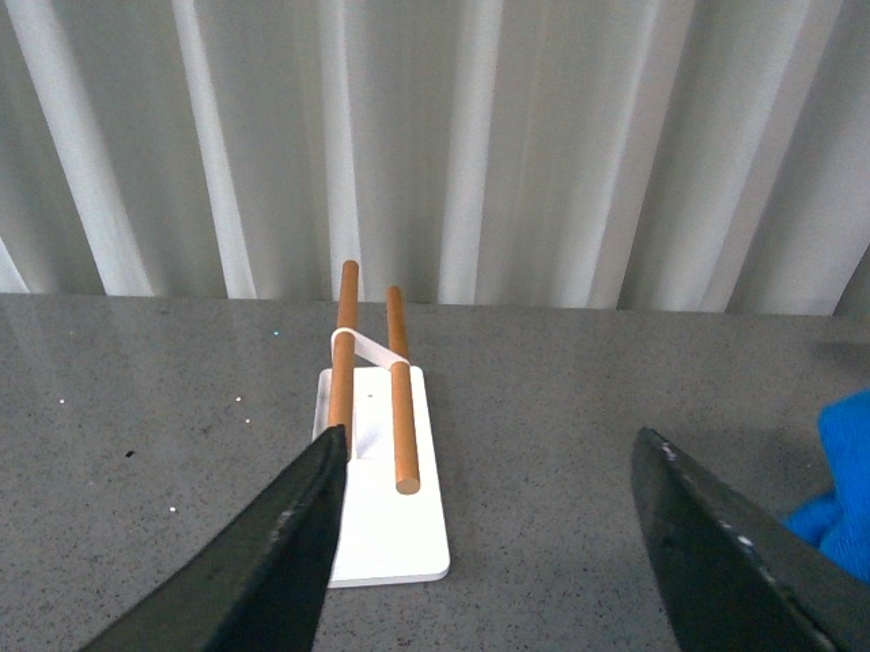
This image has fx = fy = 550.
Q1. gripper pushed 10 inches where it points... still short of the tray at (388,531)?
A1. No.

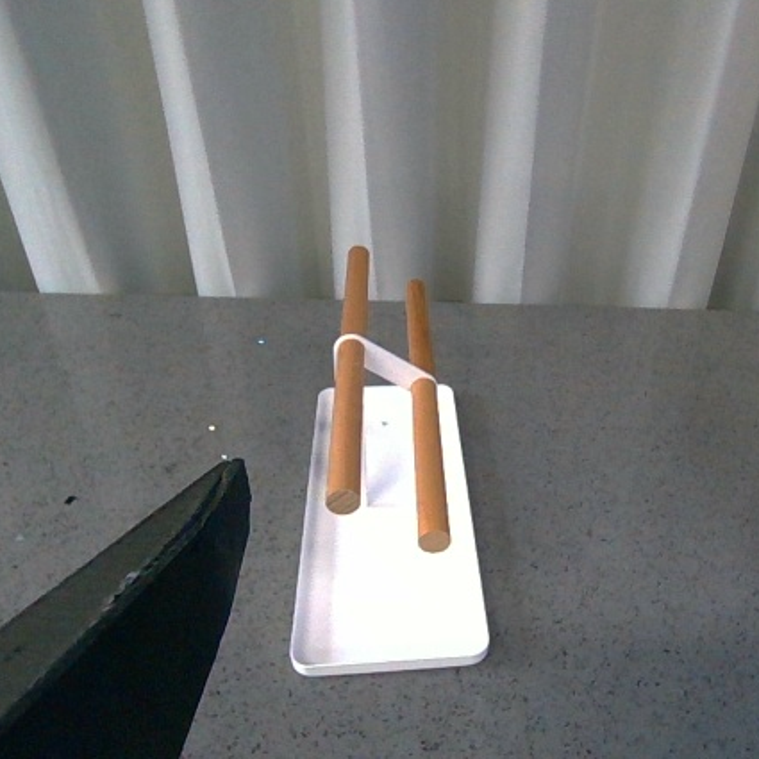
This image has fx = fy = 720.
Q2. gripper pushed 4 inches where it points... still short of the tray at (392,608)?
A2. Yes.

